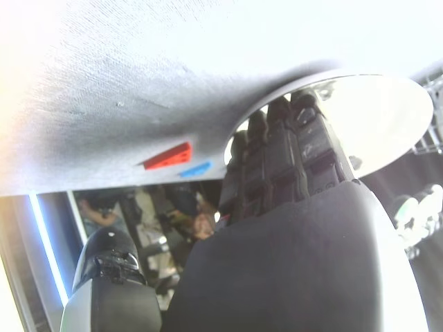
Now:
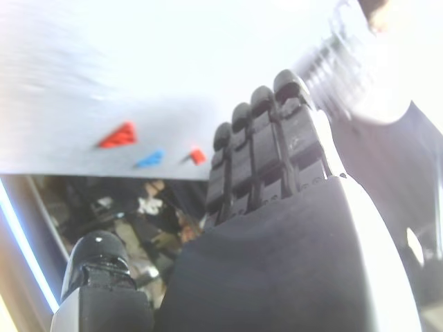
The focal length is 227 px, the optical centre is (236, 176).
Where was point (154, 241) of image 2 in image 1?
[169, 215]
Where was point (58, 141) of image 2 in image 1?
[96, 166]
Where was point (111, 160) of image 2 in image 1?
[153, 175]
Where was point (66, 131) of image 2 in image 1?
[108, 159]
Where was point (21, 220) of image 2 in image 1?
[44, 202]
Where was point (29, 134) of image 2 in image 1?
[57, 164]
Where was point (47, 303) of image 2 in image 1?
[57, 300]
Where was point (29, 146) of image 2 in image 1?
[56, 173]
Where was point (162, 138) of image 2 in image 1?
[216, 155]
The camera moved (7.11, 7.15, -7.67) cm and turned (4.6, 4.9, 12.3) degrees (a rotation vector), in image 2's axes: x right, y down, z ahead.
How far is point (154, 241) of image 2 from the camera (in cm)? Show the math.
Same point in image 1: (169, 215)
Lens distortion: small
Corrected for the turn = (169, 215) rotated by (-4.6, -4.9, -12.3) degrees = (158, 252)
Disparity in y = 252 - 241 = 11 px
Pixels from centre = 252 - 176 = 76 px
Depth = (focal length * move down - pixels from centre * move ahead) / disparity = (227 * 7.15 - 76 * (-7.67)) / 11 = (1623.05 - (-582.92)) / 11 = 2205.97 / 11 = 200.5 cm
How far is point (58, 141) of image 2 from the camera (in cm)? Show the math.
Same point in image 1: (96, 166)
Lens distortion: small
Corrected for the turn = (96, 166) rotated by (-4.6, -4.9, -12.3) degrees = (70, 218)
Disparity in y = 218 - 141 = 77 px
Pixels from centre = 218 - 176 = 42 px
Depth = (focal length * move down - pixels from centre * move ahead) / disparity = (227 * 7.15 - 42 * (-7.67)) / 77 = (1623.05 - (-322.14)) / 77 = 1945.19 / 77 = 25.3 cm
